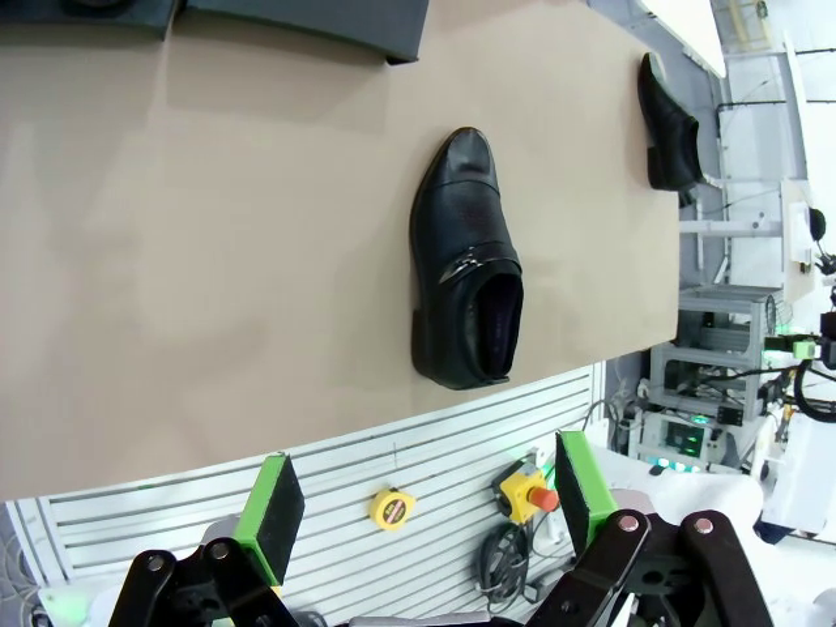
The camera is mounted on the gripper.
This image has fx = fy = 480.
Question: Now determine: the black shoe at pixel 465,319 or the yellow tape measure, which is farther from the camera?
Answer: yellow tape measure

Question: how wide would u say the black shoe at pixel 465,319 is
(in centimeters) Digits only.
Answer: 10.1

